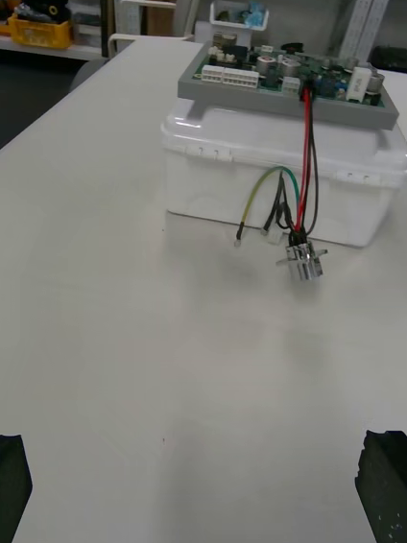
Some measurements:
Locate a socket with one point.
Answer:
302,259
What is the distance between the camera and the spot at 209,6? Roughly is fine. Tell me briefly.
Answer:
Looks like 255 cm.
